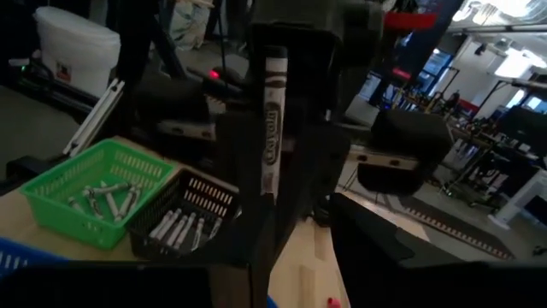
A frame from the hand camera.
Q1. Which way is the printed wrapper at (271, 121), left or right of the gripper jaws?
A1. left

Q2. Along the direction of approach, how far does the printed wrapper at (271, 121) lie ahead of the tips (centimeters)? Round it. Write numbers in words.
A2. two centimetres

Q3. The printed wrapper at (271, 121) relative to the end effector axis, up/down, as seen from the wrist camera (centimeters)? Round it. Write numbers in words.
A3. up three centimetres

